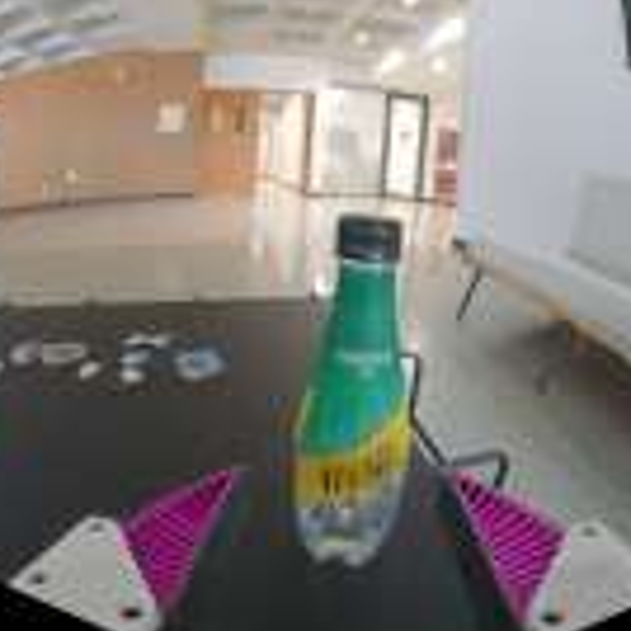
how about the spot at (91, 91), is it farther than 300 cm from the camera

yes

